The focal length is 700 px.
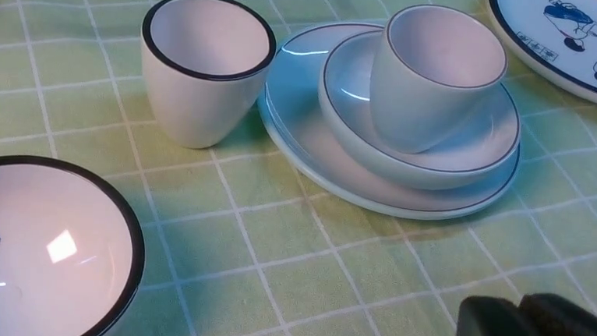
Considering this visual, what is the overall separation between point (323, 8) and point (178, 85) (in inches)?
8.93

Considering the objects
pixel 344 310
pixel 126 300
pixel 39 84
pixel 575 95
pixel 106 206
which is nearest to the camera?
pixel 126 300

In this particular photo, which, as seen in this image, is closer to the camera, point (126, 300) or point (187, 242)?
point (126, 300)

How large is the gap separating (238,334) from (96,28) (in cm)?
25.6

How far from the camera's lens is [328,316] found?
0.389 m

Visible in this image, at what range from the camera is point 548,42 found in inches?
24.19

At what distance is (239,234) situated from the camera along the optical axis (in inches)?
16.20

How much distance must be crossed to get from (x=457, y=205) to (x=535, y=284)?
0.213ft

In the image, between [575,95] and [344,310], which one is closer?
[344,310]

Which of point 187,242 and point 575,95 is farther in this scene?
point 575,95

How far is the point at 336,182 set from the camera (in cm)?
43.4

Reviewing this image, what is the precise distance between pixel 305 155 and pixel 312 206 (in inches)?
1.30

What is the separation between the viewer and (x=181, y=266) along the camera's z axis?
388 millimetres

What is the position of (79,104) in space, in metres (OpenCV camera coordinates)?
(-0.142, -0.041, 0.448)

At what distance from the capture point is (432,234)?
44.6 centimetres

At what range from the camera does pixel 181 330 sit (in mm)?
362

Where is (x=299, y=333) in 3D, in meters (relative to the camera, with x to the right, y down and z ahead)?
(0.001, 0.088, 0.377)

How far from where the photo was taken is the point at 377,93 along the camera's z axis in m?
0.438

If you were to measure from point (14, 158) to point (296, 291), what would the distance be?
0.547 feet

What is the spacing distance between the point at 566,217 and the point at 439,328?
0.141 meters

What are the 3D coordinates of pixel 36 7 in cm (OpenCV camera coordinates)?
(-19.0, -11.6, 49.8)

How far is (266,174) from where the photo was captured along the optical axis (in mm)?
447

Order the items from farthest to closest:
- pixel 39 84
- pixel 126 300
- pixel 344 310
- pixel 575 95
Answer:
1. pixel 575 95
2. pixel 39 84
3. pixel 344 310
4. pixel 126 300
